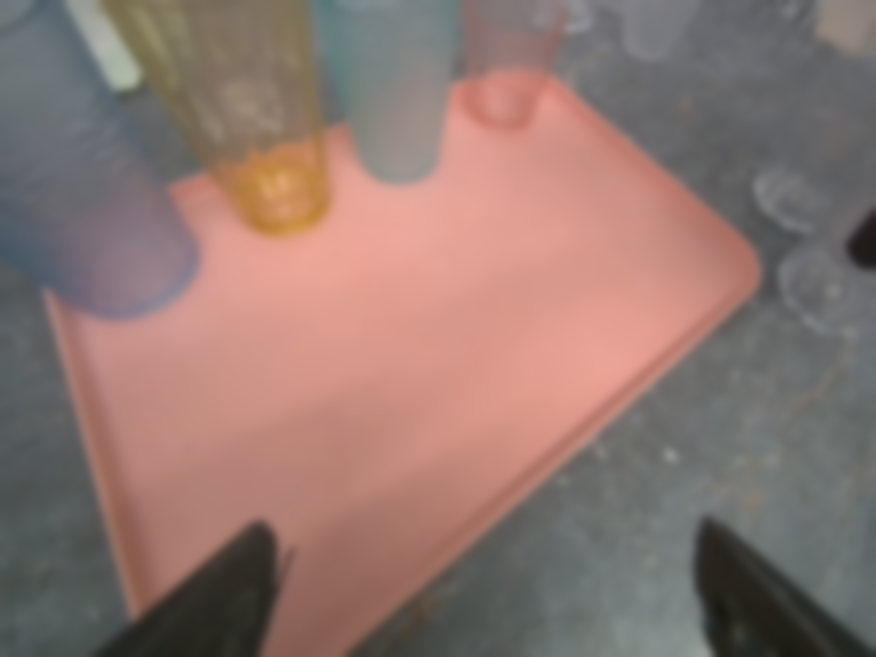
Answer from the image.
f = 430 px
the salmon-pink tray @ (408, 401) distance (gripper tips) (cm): 14.6
